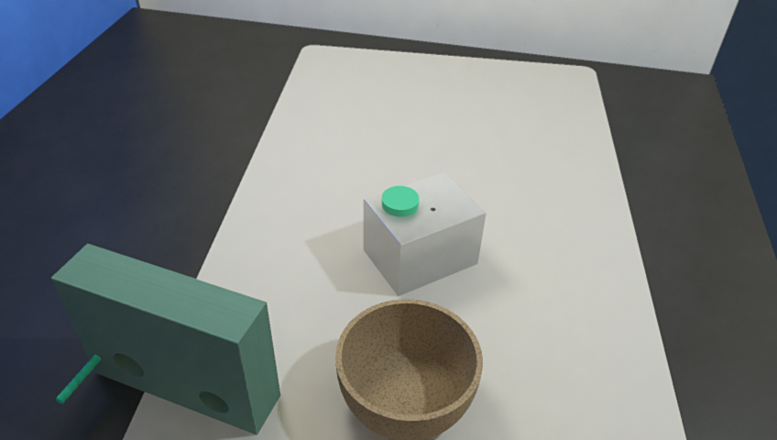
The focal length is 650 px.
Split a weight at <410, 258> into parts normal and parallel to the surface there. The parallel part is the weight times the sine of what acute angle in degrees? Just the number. 90
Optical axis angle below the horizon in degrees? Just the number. 42
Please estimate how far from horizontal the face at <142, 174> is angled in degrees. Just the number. 0
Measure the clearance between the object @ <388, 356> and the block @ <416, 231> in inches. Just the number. 1.9
